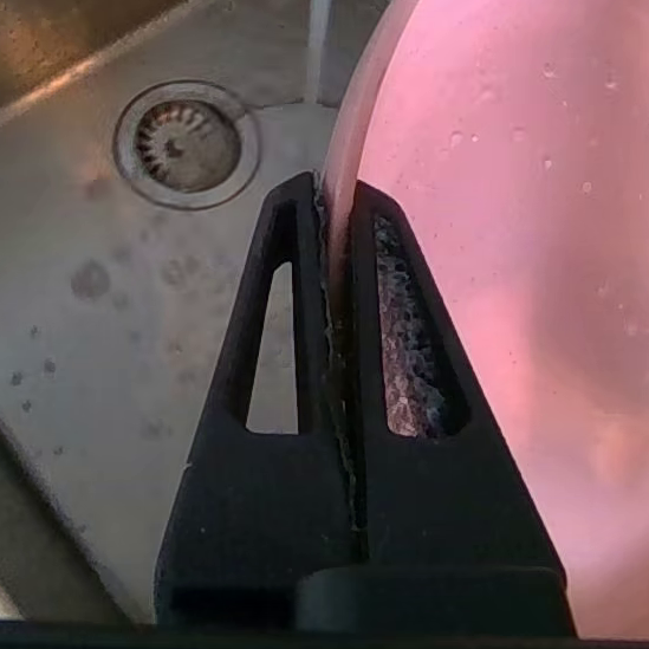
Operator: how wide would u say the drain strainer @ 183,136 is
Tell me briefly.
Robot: I'd say 4.4 inches.
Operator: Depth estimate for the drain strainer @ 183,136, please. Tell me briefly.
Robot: Maybe 23.7 inches.
